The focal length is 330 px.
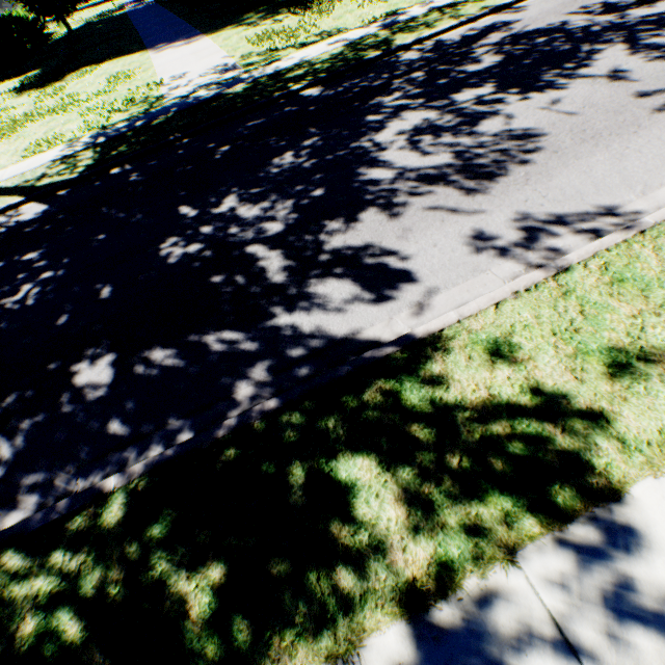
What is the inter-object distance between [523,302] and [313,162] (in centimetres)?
503

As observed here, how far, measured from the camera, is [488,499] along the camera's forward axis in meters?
2.63

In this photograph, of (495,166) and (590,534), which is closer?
(590,534)

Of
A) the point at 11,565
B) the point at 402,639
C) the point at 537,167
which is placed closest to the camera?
the point at 402,639

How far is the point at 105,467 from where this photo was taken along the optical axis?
12.0 ft

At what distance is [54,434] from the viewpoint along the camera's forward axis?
405 centimetres

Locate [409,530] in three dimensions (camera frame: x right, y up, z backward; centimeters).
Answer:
(61, -156, -262)

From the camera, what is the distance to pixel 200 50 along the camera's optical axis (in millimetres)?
15375

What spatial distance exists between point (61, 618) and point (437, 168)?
23.6 feet

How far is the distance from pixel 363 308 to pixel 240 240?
8.91 feet

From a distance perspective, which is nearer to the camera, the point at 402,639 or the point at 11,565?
the point at 402,639

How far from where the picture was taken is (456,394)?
3189mm

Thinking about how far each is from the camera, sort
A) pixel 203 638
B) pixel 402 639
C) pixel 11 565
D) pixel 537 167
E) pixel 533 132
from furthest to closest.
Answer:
pixel 533 132 > pixel 537 167 > pixel 11 565 > pixel 203 638 > pixel 402 639

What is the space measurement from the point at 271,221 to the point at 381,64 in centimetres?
699

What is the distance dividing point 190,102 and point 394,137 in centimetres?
778

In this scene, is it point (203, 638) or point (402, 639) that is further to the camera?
point (203, 638)

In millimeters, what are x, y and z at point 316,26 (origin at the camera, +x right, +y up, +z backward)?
(-646, 12266, -13328)

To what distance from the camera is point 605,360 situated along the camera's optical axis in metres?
3.09

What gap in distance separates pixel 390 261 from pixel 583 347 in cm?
242

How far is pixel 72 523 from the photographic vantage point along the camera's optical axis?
323 cm

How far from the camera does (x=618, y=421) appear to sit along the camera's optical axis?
277cm

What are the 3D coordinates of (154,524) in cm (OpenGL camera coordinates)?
(-164, -177, -306)

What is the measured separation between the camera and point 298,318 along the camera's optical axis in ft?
14.2
